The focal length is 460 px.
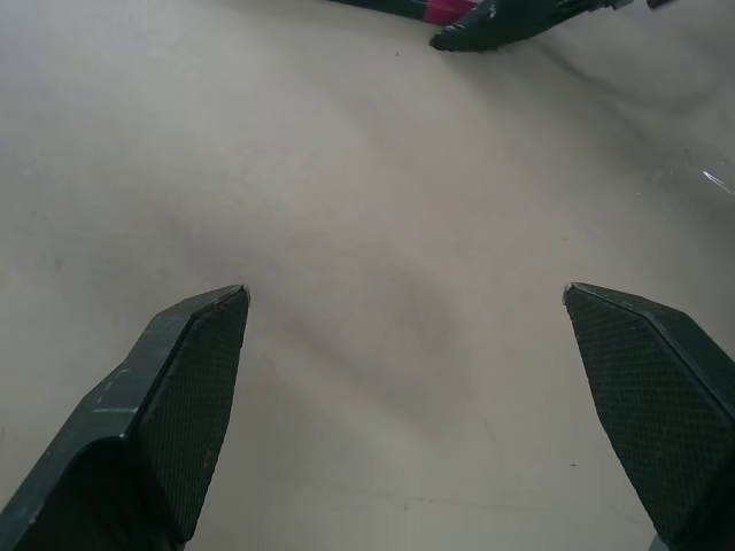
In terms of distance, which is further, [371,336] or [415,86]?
[415,86]

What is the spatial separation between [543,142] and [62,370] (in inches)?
7.45

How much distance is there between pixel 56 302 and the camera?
124 mm

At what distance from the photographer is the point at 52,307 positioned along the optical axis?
0.406ft

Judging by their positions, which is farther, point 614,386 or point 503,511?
point 503,511

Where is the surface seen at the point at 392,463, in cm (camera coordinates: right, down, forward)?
(0.7, 5.5, 13.2)

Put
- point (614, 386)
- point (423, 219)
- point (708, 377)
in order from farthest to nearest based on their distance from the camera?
point (423, 219), point (614, 386), point (708, 377)

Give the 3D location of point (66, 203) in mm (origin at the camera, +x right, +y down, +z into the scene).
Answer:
(-91, -22, 134)

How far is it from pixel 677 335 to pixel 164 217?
135 mm

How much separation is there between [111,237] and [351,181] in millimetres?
79

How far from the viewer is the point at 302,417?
5.09 inches

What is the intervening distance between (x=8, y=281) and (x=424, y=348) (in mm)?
122

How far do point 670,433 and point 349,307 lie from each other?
0.095m

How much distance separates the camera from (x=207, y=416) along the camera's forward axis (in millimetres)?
74

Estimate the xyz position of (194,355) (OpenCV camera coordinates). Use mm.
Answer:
(-27, 12, 70)

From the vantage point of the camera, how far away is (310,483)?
0.122 metres

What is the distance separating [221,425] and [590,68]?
225 millimetres

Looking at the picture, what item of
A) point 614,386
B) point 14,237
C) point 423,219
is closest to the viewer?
point 614,386

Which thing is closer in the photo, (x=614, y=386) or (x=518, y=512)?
(x=614, y=386)

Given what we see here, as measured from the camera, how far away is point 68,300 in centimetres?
12.5

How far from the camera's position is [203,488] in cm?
7.2

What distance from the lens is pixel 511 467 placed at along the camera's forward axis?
13.8 cm

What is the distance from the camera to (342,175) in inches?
6.34
